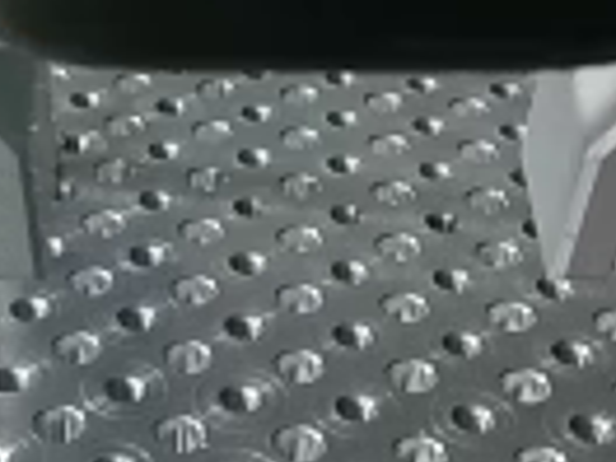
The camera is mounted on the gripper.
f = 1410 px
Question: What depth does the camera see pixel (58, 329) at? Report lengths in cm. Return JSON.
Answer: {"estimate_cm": 25.6}

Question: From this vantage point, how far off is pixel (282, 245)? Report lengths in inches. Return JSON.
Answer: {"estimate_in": 11.2}

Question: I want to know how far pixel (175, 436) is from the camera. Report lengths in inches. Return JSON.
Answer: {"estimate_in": 9.3}

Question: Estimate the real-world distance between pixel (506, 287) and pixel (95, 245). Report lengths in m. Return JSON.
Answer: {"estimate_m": 0.081}

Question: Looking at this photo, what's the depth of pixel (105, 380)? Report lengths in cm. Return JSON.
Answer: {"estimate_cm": 24.6}

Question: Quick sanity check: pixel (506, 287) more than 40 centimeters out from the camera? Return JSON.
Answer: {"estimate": false}

